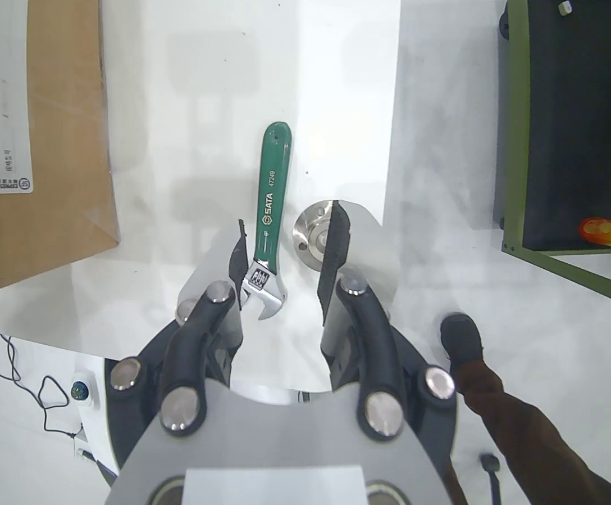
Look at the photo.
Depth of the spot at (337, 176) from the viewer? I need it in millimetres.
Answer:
The depth is 199 millimetres.
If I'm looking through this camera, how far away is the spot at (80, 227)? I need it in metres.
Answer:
Approximately 0.187 metres.
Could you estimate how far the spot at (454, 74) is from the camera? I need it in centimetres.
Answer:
It's about 67.7 centimetres away.
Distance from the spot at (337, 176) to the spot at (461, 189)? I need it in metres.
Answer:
approx 0.701 metres
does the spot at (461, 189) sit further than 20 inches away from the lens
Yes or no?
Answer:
yes
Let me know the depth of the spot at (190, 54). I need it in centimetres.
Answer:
Its depth is about 18.3 centimetres.
